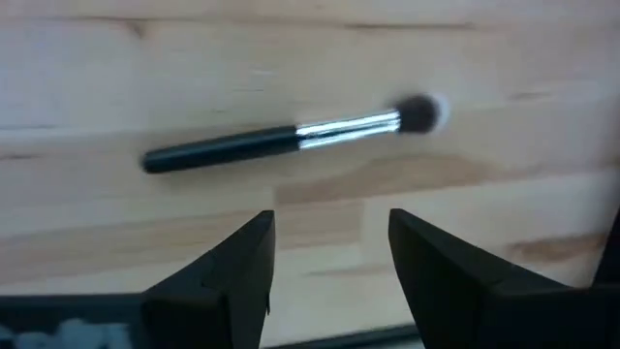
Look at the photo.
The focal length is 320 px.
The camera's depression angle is 64°.
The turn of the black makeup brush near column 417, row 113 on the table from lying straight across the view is 5°.
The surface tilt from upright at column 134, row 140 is 90°.
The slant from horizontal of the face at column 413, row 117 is 0°.
